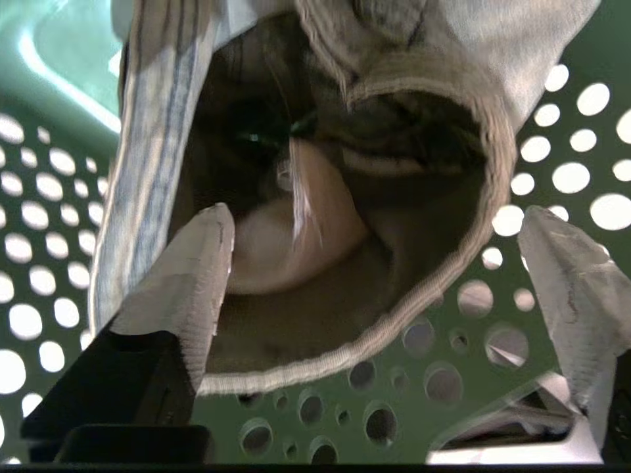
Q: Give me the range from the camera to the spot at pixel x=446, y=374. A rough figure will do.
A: approx. 0.22 metres
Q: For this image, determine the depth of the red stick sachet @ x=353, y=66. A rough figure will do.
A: no red stick sachet in view
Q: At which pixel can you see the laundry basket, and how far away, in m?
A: x=611, y=131, 0.21 metres
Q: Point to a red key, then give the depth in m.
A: not in view
